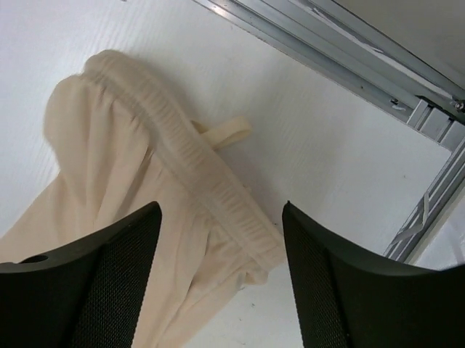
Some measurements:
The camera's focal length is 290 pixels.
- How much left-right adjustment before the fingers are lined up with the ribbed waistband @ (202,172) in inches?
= 0.7 to the left
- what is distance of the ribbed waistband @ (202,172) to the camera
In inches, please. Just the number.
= 8.6
